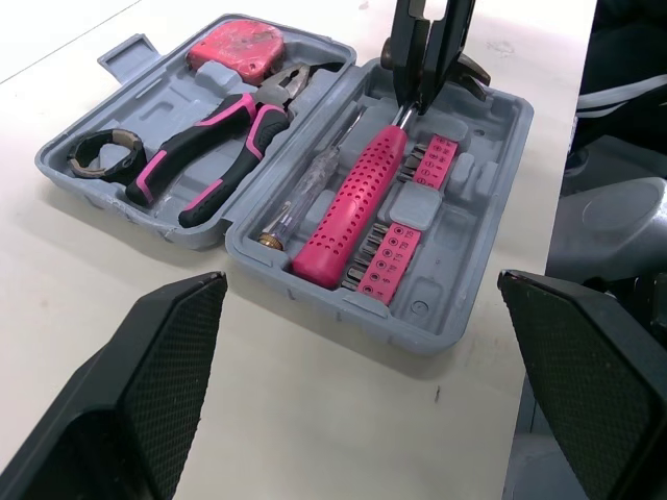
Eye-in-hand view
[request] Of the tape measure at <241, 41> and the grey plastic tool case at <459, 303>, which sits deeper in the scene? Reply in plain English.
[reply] That would be the tape measure.
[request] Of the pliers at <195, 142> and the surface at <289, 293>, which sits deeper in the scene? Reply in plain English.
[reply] That would be the pliers at <195, 142>.
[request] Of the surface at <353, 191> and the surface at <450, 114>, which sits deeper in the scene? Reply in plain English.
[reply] That would be the surface at <450, 114>.
